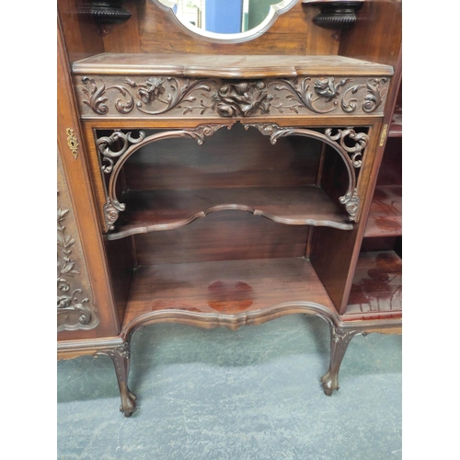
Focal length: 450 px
Farther one, the open shelf at (227, 199) or the wooden top surface?
Answer: The open shelf is the farther one.
From the viewpoint of this shot, is the point at (349, 15) under 2000 millimeters away? (yes/no)
Answer: Yes
I'd like the distance from the camera to the carved floral ornament at (228, 96).
Answer: I'd estimate 903 millimeters.
What is the direct line distance between the open shelf at (227, 199) and the carved floral ornament at (228, 96)?
Answer: I get 359 millimeters.
Where along the depth axis is the lower shelf at (223, 293), counting from the camera?
Answer: Depth: 1282 millimeters.
How far is the point at (71, 239) from me, looking through this camera?
Answer: About 992 millimeters.
